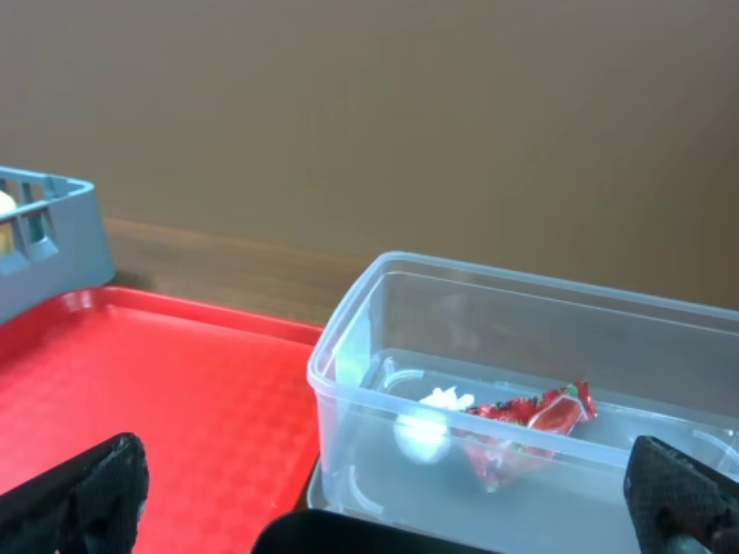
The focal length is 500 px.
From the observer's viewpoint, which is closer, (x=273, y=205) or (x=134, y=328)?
(x=134, y=328)

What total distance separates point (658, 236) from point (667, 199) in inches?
1.69

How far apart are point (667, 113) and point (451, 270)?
0.314 metres

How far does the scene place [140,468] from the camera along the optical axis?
3.74 inches

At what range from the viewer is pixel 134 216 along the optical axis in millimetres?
716

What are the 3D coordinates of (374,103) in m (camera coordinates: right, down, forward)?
(0.007, -0.198, 0.571)

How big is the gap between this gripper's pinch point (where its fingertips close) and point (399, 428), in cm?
15.4

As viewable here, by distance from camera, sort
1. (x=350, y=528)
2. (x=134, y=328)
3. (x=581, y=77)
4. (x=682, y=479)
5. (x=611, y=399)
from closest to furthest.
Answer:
1. (x=682, y=479)
2. (x=350, y=528)
3. (x=611, y=399)
4. (x=134, y=328)
5. (x=581, y=77)

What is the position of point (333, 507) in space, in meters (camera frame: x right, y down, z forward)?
(-0.021, 0.136, 0.296)

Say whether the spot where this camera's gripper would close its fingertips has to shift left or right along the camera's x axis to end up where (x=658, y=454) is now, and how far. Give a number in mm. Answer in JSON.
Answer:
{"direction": "right", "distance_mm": 46}

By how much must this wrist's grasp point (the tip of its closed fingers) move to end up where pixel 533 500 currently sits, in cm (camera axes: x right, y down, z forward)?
(7.9, 7.7, 15.0)

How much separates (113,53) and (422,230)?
1.449 ft

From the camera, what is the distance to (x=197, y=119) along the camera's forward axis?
63.3 cm

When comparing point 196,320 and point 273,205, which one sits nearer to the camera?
point 196,320

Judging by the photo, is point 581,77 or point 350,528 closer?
point 350,528

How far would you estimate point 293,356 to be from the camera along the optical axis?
43.6cm

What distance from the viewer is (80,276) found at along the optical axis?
1.660ft

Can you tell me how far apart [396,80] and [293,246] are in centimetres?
24.2

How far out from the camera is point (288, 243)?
0.662 m

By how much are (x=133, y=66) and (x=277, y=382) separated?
1.526 ft

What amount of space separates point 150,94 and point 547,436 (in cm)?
62.2

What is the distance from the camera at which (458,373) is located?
432 millimetres

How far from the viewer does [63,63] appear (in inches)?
25.47

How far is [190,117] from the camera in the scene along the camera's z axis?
635 millimetres

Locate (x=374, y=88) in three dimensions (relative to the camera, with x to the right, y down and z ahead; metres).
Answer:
(0.007, -0.213, 0.564)

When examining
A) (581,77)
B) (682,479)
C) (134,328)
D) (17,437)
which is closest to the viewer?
(682,479)

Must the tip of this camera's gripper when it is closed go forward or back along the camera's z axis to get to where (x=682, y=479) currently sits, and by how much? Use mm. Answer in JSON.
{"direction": "back", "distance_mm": 19}
